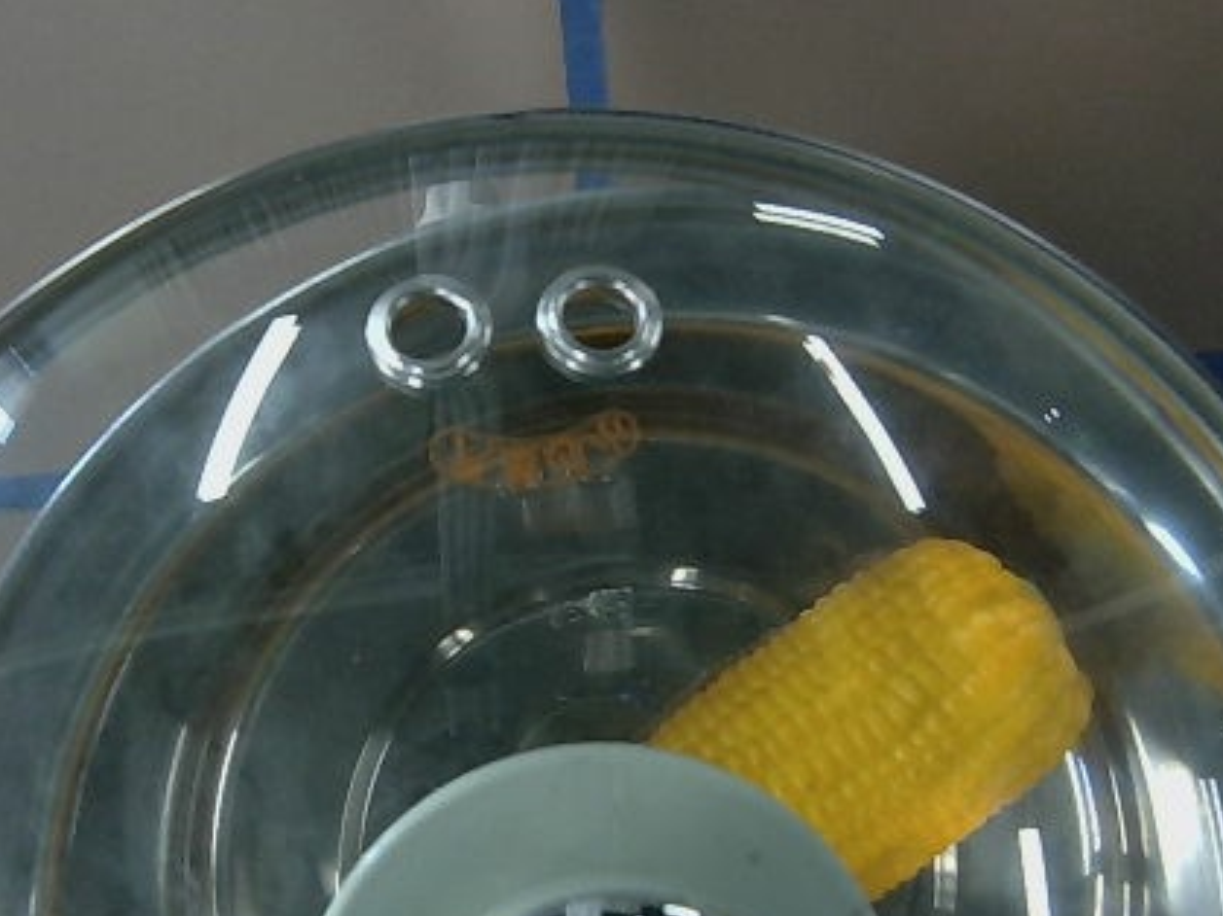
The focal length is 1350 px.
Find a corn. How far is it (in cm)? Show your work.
Pixel: (915, 701)
Edges: (805, 613), (966, 832)
Size in the image = sqrt((966 - 805)^2 + (832 - 613)^2) = 272 px
True size: about 4.7 cm
Depth = focal length * true size / size in the image = 1350 * 4.7 / 272 = 23.3 cm
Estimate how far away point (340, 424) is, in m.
0.240
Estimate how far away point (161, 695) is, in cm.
24.9
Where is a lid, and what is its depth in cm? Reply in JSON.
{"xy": [421, 447], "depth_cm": 24.7}
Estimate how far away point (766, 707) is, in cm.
24.5
